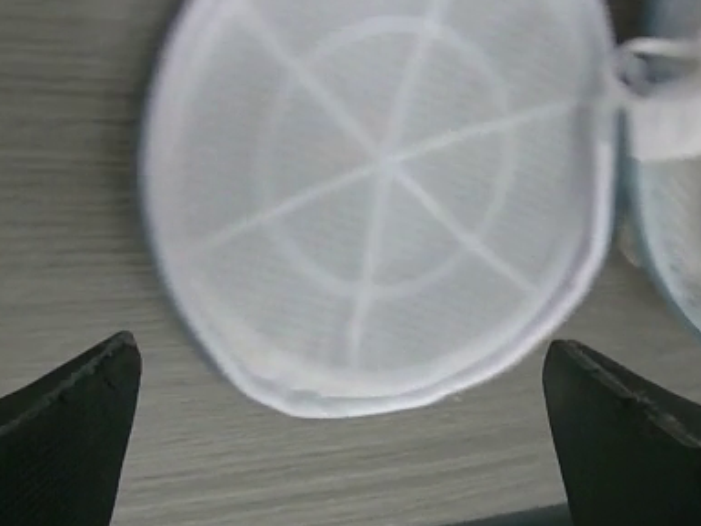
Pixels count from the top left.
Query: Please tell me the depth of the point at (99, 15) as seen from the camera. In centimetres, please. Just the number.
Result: 19.4
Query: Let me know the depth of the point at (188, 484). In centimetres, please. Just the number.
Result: 24.3
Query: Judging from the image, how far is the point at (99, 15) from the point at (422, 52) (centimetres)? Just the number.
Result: 9.6
